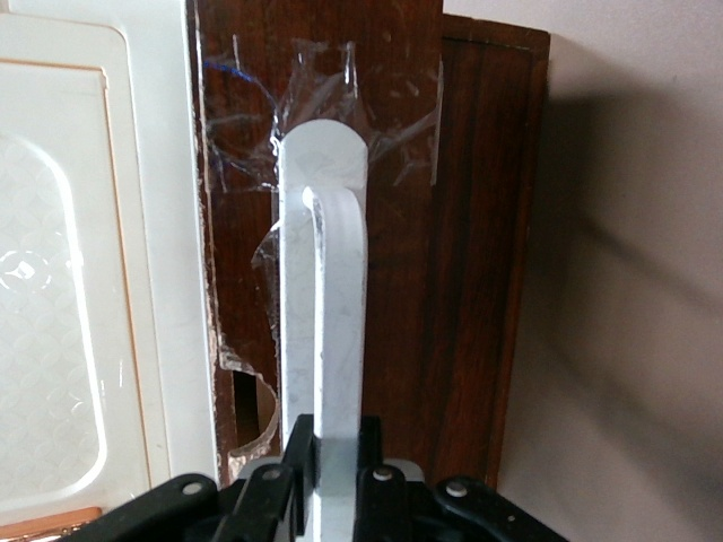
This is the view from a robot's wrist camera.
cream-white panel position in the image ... [68, 281]
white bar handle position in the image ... [328, 281]
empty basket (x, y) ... no empty basket in this image
